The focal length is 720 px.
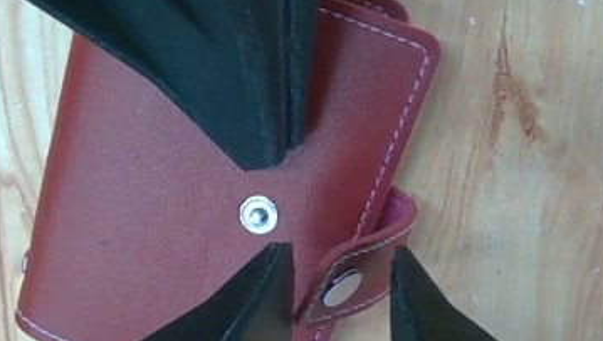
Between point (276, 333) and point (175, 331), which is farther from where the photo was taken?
point (276, 333)

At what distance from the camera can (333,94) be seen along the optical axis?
155 millimetres

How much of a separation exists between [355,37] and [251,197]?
43 mm

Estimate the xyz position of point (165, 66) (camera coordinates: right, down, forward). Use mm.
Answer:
(-26, -20, 141)

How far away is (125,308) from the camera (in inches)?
6.98

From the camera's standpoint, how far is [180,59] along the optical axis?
0.137 m

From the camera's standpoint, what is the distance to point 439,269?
17.8 centimetres

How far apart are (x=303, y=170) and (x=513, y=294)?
63 millimetres

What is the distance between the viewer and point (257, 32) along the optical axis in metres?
0.118

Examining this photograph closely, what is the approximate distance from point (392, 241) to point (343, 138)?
27 millimetres

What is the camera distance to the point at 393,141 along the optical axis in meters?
0.156

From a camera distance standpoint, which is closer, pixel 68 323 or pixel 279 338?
pixel 279 338

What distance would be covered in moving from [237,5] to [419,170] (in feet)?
0.247

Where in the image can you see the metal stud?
[254, 212]

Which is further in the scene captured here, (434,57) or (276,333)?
(434,57)

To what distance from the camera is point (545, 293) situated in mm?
174

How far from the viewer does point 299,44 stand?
0.434 ft

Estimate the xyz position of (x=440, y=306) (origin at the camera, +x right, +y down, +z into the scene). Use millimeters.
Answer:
(21, 20, 106)
